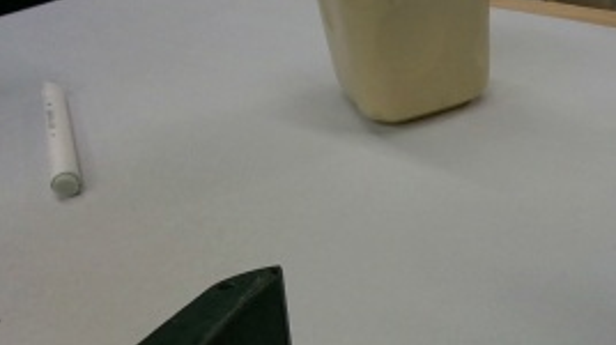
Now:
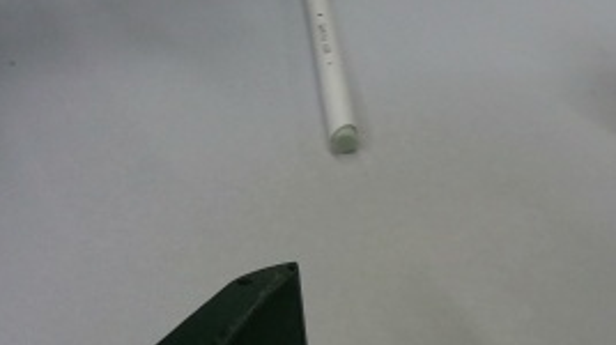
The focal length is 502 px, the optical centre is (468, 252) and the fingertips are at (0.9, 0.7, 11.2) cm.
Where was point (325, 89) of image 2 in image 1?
[50, 153]
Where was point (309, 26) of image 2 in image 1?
[43, 113]
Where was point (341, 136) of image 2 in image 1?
[59, 182]
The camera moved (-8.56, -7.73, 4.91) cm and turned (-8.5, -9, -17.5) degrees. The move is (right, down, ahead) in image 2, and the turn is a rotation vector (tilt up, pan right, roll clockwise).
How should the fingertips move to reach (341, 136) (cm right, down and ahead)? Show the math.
In image 1: (59, 182)
Lens distortion: small
Without the rotation = (59, 182) rotated by (8.5, 9, 17.5) degrees = (207, 13)
Disparity in x = 207 - 341 = -134 px
Pixels from centre = 207 - 468 = -261 px
Depth = (focal length × move right - pixels from centre × move ahead) / disparity = (502 × (-8.56) - (-261) × 4.91) / (-134) = (-4297.12 - (-1281.51)) / (-134) = -3015.61 / (-134) = 22.5 cm
Right of the camera = (x - centre x) × depth / focal length = (341 - 468) × 22.5 / 502 = -5.7 cm
Down from the camera = (y - centre y) × depth / focal length = (136 - 252) × 22.5 / 502 = -5.2 cm
Offset = (right, down, depth) - fingertips = (-5.7, -5.2, 22.5) - (0.9, 0.7, 11.2) = (-6.6, -5.9, 11.3) cm
Between the fingers? no
